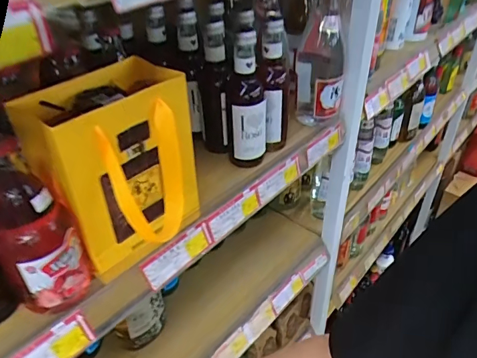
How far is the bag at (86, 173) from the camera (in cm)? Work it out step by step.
Endpoints: (56, 84), (130, 268)
True size: about 19.9 cm
Size in pixels = sqrt((130 - 56)^2 + (268 - 84)^2) = 198 px
Focal length: about 440 px
Distance from the camera = focal length * true size / size in pixels = 440 * 19.9 / 198 = 44.2 cm
